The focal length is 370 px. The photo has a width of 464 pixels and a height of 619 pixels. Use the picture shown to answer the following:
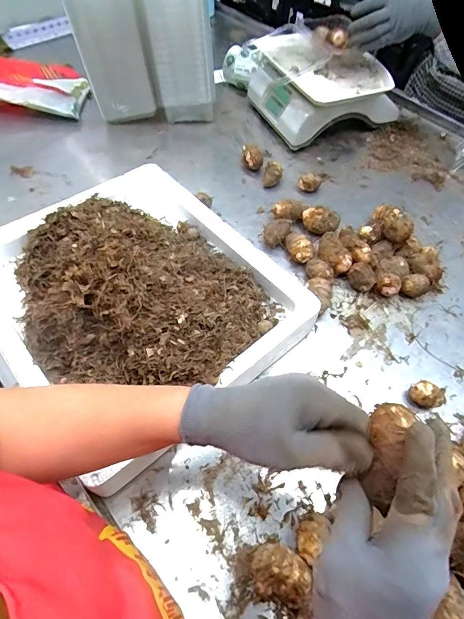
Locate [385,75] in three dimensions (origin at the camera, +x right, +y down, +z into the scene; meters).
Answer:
(0.331, -0.504, 0.805)

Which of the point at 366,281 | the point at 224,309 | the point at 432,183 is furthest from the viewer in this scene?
the point at 432,183

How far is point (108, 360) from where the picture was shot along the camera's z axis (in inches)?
18.85

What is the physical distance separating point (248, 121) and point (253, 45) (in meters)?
0.16

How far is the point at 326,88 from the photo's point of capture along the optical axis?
79.0cm

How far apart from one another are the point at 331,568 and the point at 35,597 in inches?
6.60

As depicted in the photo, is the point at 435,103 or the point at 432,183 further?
the point at 435,103

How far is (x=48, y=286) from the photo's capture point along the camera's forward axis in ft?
1.77

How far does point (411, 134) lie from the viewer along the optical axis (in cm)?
90.8

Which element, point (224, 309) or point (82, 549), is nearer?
point (82, 549)

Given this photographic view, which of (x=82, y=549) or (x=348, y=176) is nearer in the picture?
(x=82, y=549)

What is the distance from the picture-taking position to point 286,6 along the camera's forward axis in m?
1.15

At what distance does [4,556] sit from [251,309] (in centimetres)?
39.8

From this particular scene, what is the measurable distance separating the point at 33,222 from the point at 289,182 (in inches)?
20.18

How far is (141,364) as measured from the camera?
0.46 m

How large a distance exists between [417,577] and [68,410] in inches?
10.03

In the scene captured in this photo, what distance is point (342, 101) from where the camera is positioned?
0.78 metres

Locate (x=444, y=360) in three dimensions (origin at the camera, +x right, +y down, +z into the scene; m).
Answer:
(0.328, 0.079, 0.577)

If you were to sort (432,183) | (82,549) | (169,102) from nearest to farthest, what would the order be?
(82,549), (432,183), (169,102)

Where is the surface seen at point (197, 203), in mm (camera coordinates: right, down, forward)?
(-65, -197, 693)

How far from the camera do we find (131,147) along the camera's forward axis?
89.5 centimetres

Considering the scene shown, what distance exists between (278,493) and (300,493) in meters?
0.03

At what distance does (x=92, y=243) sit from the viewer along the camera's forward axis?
0.54 metres
